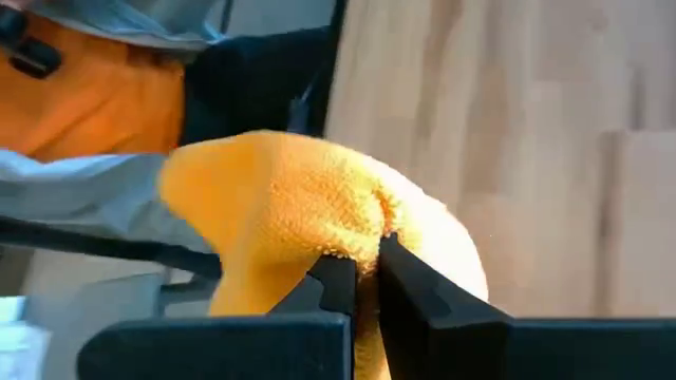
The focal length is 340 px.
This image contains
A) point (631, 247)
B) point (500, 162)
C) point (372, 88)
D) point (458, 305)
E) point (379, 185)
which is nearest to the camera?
point (458, 305)

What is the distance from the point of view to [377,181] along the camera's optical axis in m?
0.100

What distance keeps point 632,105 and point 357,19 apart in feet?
0.840

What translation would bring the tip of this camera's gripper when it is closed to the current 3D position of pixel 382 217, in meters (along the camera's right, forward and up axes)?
(0.002, -0.012, 0.011)

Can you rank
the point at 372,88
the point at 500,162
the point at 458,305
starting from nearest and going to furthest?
the point at 458,305, the point at 500,162, the point at 372,88

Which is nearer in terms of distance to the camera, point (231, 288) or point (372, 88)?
point (231, 288)

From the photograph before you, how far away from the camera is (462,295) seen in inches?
2.60

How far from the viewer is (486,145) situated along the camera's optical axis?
0.859 ft

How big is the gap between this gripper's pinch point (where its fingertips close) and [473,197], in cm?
17.6

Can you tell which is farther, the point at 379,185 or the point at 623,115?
the point at 623,115

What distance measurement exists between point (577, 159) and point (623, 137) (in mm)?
28

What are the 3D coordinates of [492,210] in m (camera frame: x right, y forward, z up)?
(0.113, 0.250, -0.015)

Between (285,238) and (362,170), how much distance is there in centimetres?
3.0

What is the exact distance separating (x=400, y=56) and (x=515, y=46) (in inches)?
3.91

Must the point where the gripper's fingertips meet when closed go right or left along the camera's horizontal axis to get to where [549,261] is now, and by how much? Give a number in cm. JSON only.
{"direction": "right", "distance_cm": 12.9}

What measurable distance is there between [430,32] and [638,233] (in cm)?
22.3

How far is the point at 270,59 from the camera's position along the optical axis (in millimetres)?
470

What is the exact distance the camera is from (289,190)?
100 millimetres

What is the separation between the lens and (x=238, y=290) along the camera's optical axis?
101mm

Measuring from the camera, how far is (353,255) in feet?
0.282

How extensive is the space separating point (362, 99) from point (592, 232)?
0.217m

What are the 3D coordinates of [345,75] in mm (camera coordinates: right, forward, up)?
(7, 354, 120)

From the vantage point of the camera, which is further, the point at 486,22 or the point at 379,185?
the point at 486,22

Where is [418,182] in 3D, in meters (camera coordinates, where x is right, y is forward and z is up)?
(0.066, 0.286, 0.007)

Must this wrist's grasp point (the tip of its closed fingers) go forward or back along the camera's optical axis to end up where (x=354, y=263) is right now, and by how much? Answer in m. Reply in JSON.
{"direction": "back", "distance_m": 0.026}

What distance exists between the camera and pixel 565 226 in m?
0.223

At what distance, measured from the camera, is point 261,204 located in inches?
3.95
